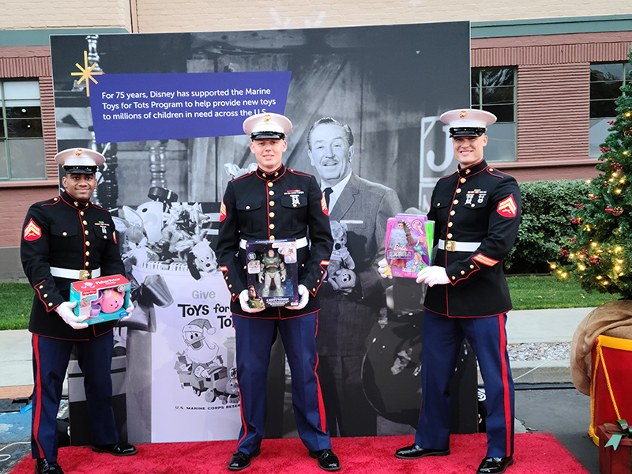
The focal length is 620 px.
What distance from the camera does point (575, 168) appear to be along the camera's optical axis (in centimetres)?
1203

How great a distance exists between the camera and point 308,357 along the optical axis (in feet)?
11.9

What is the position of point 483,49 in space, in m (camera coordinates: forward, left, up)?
(11.78, -3.14, 3.52)

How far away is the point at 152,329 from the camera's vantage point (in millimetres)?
4161

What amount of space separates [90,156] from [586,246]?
326 cm

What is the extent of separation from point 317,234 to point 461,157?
0.95m

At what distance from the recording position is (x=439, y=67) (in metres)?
4.06

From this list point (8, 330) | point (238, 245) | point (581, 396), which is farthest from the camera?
point (8, 330)

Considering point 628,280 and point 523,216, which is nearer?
point 628,280

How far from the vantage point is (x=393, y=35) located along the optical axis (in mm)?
4045

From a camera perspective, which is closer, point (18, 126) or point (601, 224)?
point (601, 224)

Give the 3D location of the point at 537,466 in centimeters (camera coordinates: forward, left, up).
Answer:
(369, -130, -135)

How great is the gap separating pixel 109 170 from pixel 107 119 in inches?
12.9

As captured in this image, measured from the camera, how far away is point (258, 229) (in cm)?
360

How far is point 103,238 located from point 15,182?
8814 mm

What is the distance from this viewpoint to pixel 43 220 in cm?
356

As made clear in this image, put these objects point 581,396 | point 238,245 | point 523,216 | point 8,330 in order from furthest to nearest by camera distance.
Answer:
point 523,216 → point 8,330 → point 581,396 → point 238,245

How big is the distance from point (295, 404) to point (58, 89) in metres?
2.50

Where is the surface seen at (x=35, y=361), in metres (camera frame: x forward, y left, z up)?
(3.62, 1.65, -0.73)

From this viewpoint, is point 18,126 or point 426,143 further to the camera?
point 18,126

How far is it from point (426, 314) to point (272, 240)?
1065 millimetres

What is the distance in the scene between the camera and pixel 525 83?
466 inches

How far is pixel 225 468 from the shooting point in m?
3.73
